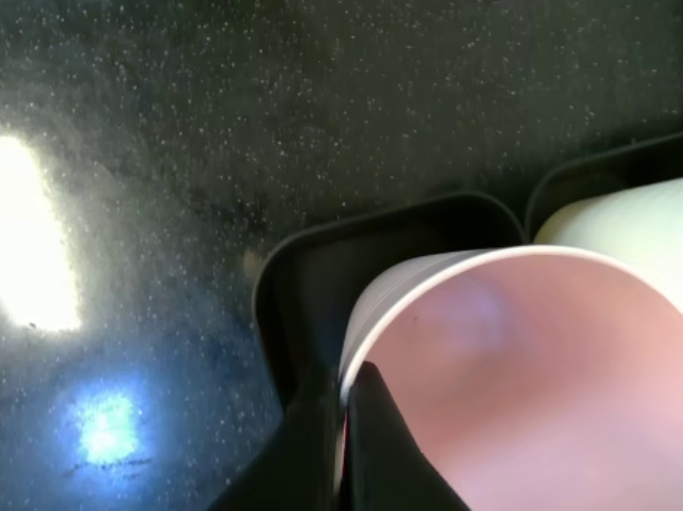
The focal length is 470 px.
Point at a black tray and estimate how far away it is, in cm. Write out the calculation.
Location: (322, 265)
Edges: (260, 341), (474, 193)
Size in pixels = √((474 − 260)² + (341 − 193)²) = 260 px
Real size ≈ 10.0 cm
Depth = focal length × real size ÷ size in pixels = 470 × 10.0 ÷ 260 = 18.1 cm
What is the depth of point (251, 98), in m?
0.17
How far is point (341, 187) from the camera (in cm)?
17.9
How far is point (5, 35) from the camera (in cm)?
15.5
